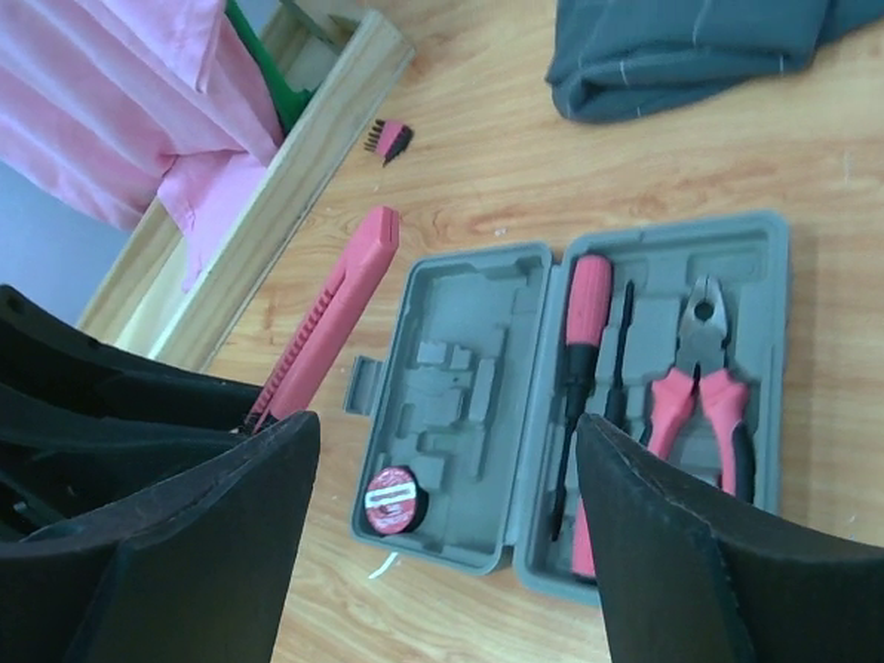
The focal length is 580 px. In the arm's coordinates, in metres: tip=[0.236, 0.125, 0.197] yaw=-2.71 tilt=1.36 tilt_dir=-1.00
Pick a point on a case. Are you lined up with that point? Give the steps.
Case: pixel (463, 401)
Spot straight below the gripper: (661, 526)
Error right in the image ≈ -0.111 m
Error up in the image ≈ 0.086 m
Image right, in the arm's axes = (cos(yaw), sin(yaw)) = (cos(-2.71), sin(-2.71)) = (-0.908, -0.418)
Image up, in the arm's axes = (-sin(yaw), cos(yaw)) = (0.418, -0.908)
Move = error right * image right + error up * image up = -0.111 * (-0.908, -0.418) + 0.086 * (0.418, -0.908) = (0.137, -0.032) m
Goal = tip + move = (0.236, 0.125) + (0.137, -0.032) = (0.373, 0.093) m
Length of the move = sqrt(0.137^2 + (-0.032)^2) = 0.141 m
Lined up (within 0.02 m)? 0.141 >= 0.02, so no
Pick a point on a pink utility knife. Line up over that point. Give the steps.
Pink utility knife: pixel (324, 330)
Spot straight below the gripper: (661, 526)
Error right in the image ≈ -0.076 m
Error up in the image ≈ 0.060 m
Image right, in the arm's axes = (cos(yaw), sin(yaw)) = (cos(-2.71), sin(-2.71)) = (-0.908, -0.418)
Image up, in the arm's axes = (-sin(yaw), cos(yaw)) = (0.418, -0.908)
Move = error right * image right + error up * image up = -0.076 * (-0.908, -0.418) + 0.060 * (0.418, -0.908) = (0.094, -0.023) m
Goal = tip + move = (0.236, 0.125) + (0.094, -0.023) = (0.330, 0.102) m
Length of the move = sqrt(0.094^2 + (-0.023)^2) = 0.097 m
Already lined up (within 0.02 m)? 0.097 >= 0.02, so no
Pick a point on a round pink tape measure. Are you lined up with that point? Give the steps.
Round pink tape measure: pixel (393, 503)
Spot straight below the gripper: (661, 526)
Error right in the image ≈ -0.162 m
Error up in the image ≈ 0.026 m
Image right, in the arm's axes = (cos(yaw), sin(yaw)) = (cos(-2.71), sin(-2.71)) = (-0.908, -0.418)
Image up, in the arm's axes = (-sin(yaw), cos(yaw)) = (0.418, -0.908)
Move = error right * image right + error up * image up = -0.162 * (-0.908, -0.418) + 0.026 * (0.418, -0.908) = (0.158, 0.044) m
Goal = tip + move = (0.236, 0.125) + (0.158, 0.044) = (0.394, 0.169) m
Length of the move = sqrt(0.158^2 + 0.044^2) = 0.164 m
Lined up (within 0.02 m)? 0.164 >= 0.02, so no
